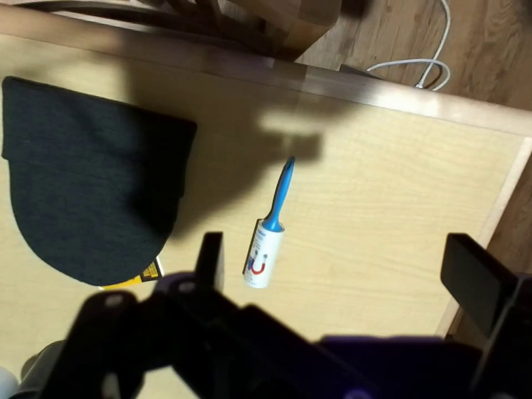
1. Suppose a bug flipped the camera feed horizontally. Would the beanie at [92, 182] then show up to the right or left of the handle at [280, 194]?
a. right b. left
a
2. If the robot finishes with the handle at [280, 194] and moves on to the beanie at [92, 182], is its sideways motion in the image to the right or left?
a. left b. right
a
